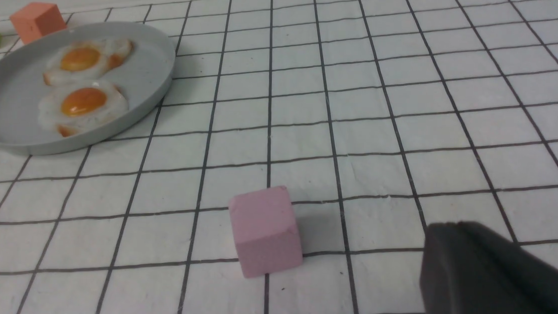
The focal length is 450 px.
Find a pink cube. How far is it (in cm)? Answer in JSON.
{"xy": [265, 231], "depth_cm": 24.1}
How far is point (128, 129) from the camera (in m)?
0.379
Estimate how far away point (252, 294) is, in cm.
25.7
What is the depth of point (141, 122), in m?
0.385
